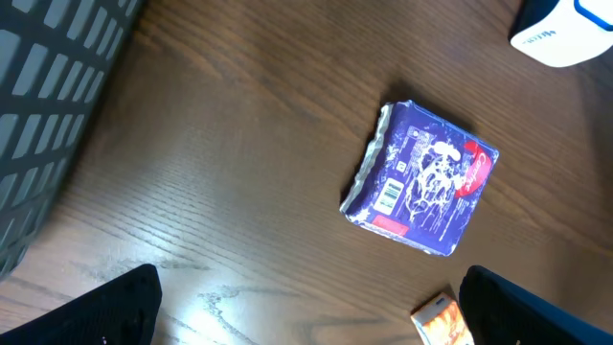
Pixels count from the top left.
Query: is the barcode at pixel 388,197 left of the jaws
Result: no
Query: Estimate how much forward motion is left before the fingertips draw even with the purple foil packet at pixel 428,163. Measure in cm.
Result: about 20.3 cm
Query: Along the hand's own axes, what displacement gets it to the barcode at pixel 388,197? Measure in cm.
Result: 7.6 cm right, 7.9 cm down, 18.5 cm forward
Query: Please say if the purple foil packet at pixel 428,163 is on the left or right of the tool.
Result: right
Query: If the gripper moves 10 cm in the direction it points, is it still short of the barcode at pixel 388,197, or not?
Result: yes
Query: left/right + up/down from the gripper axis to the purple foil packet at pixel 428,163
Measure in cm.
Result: 11.6 cm right, 5.1 cm down
